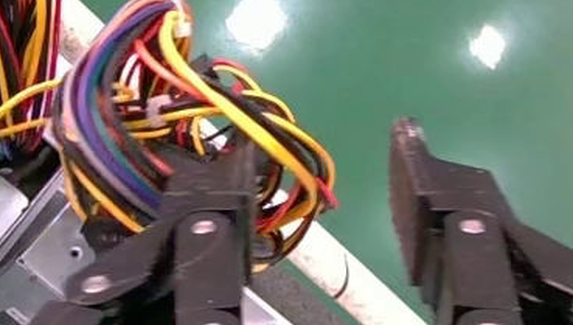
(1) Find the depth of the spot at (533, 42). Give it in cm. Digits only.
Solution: 250.9
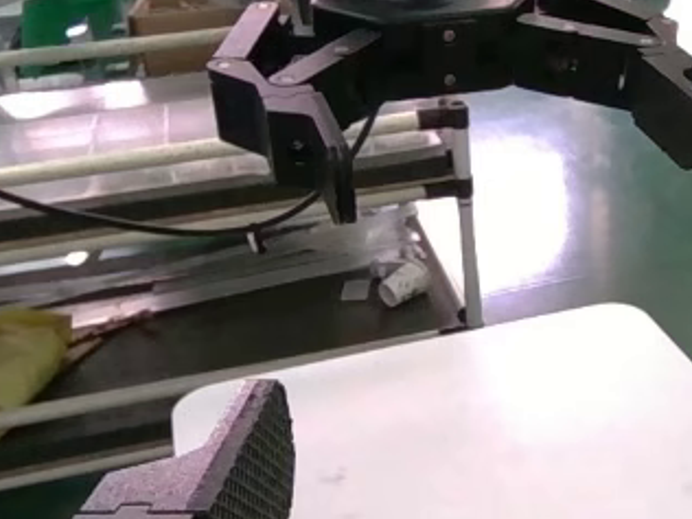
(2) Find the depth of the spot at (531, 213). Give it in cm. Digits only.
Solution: 293.7
